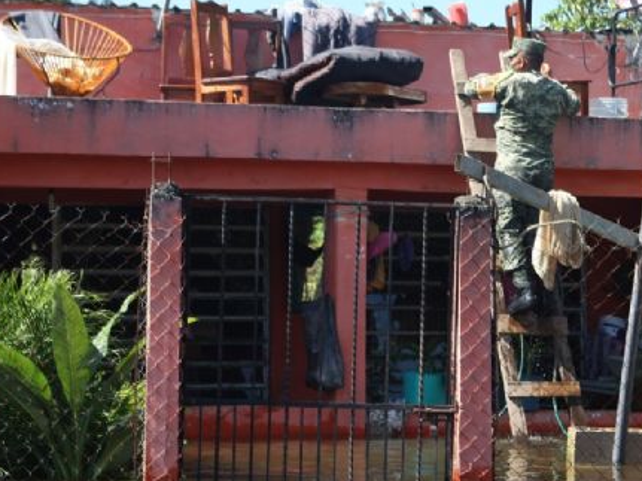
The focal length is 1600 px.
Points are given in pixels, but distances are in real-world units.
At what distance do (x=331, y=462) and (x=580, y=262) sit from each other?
221 cm

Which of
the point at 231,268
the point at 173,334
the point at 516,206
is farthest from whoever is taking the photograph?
the point at 231,268

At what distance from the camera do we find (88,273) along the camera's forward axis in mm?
12907

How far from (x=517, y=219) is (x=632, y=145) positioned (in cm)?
194

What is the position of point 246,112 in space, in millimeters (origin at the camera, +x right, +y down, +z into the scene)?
(-571, -985, 12344)

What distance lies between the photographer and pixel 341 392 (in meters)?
12.6

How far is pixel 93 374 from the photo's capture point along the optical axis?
9.51 meters

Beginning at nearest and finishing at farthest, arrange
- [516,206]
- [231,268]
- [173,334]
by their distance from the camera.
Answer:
[173,334], [516,206], [231,268]

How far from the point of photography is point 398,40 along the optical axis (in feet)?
52.2

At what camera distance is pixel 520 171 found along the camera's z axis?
11.6 metres

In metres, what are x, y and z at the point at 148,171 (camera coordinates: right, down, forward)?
(-1.32, -0.52, 12.33)

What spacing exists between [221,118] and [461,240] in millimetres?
3646

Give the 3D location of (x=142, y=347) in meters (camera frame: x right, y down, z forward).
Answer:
(-1.05, 0.63, 9.45)

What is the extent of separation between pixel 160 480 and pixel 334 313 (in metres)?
3.96

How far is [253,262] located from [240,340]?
0.71m

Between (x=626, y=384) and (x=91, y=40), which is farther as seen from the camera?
(x=91, y=40)

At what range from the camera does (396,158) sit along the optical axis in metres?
12.6

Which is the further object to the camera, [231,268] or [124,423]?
[231,268]

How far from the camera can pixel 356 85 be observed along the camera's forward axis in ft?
43.4

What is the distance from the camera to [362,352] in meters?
12.4

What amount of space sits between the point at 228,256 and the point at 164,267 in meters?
5.19

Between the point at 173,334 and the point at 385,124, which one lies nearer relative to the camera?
the point at 173,334

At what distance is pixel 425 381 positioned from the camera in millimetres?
13522
